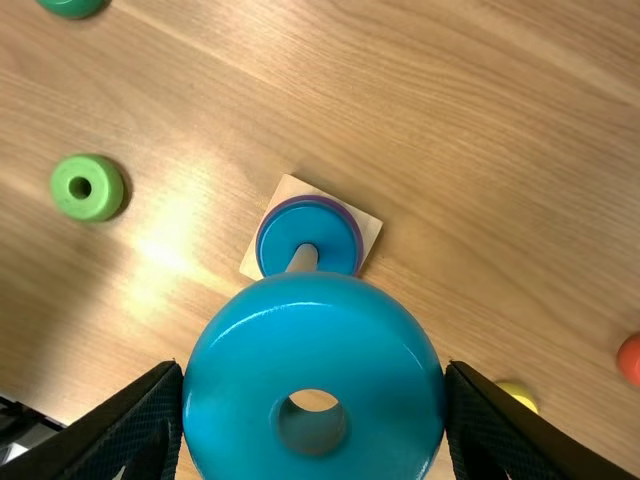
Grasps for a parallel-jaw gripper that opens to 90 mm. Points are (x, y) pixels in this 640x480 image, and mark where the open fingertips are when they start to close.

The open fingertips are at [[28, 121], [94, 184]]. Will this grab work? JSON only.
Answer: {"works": false, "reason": "finger_hits_object"}

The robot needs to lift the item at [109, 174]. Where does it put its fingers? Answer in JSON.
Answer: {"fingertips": [[92, 142], [96, 233]]}

